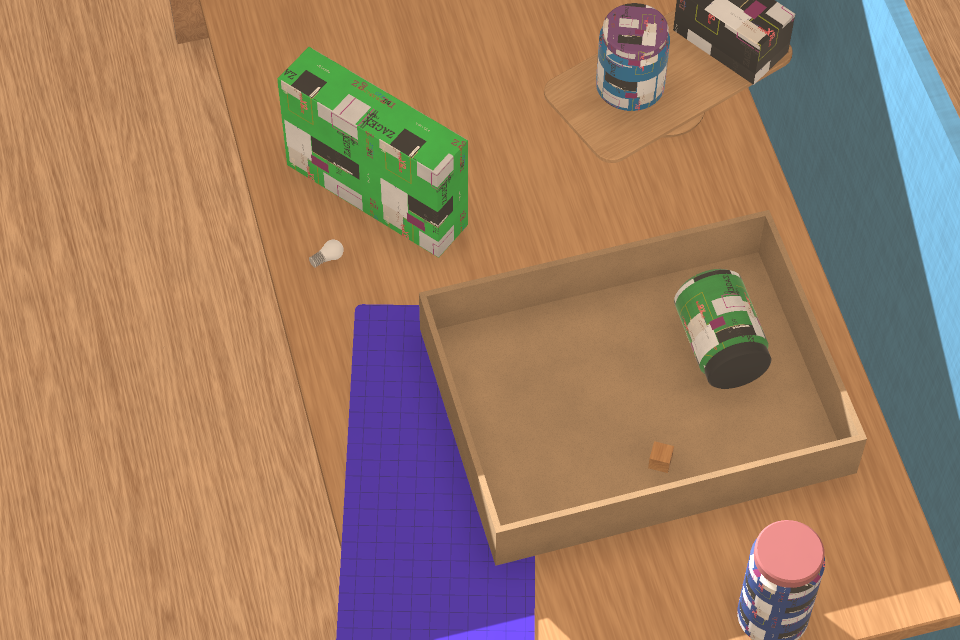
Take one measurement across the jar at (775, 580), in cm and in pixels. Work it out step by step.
Real size ≈ 7.2 cm
Edge pixels: (745, 573), (817, 590)
Size in the image = sqrt((817 - 745)^2 + (590 - 573)^2) = 74 px
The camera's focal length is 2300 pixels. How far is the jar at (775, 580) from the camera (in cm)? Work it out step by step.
Depth = focal length * real size / size in the image = 2300 * 7.2 / 74 = 223.8 cm
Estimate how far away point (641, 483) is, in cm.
243.4
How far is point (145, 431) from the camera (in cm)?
315.9
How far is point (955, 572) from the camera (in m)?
2.550
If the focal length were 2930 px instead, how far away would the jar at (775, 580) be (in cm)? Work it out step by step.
Depth = focal length * real size / size in the image = 2930 * 7.2 / 74 = 285.1 cm
